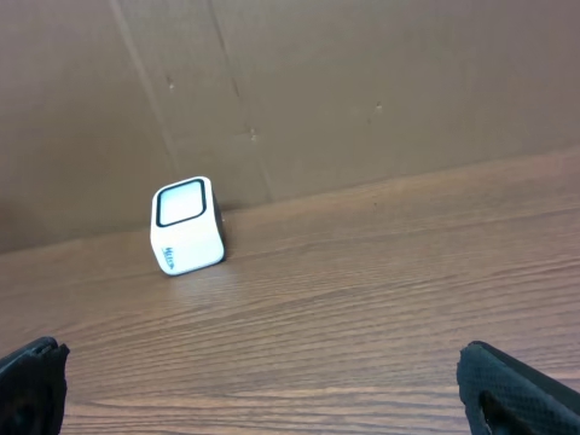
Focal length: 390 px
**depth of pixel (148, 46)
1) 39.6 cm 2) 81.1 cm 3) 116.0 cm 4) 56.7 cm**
4

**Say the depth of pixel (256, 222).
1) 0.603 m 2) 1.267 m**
1

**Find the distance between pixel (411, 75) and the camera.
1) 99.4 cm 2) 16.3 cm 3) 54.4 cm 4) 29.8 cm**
3

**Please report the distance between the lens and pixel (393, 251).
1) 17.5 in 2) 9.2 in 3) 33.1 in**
1

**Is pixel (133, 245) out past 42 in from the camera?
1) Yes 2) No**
2

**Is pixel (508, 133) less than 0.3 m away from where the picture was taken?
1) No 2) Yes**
1

